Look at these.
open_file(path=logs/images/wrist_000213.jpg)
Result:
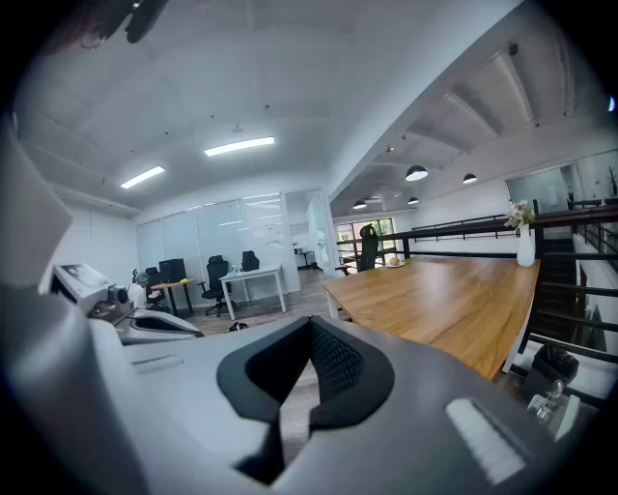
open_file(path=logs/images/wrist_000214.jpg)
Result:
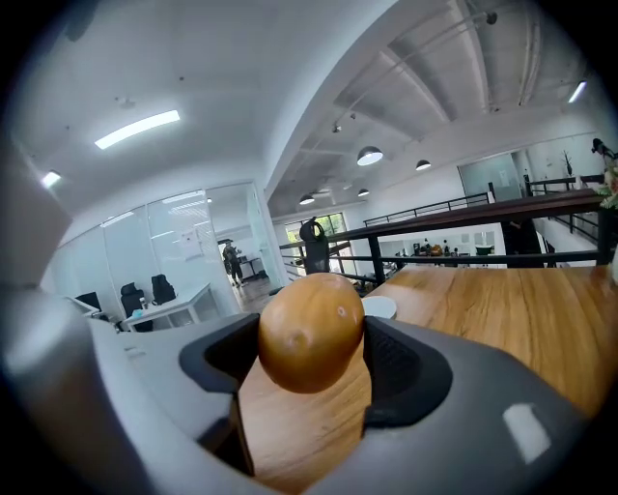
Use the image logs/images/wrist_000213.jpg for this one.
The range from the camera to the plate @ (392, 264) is 1.05 meters.
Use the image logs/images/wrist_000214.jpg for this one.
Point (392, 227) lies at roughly 0.79 meters from the camera.
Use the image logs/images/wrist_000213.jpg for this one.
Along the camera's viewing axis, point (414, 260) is 1.05 meters out.
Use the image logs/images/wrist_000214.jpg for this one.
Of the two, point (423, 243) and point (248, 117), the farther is point (423, 243).
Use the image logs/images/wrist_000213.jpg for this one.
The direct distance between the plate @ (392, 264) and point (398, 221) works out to 6.66 meters.
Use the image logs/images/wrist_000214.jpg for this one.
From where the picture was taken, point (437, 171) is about 3.83 meters away.
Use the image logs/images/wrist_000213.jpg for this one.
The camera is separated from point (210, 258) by 2.82 meters.
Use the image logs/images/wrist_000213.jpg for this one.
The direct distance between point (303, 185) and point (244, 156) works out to 1.64 meters.
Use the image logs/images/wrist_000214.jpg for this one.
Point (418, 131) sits 3.28 meters from the camera.
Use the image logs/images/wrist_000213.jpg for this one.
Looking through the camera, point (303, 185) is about 3.40 meters away.
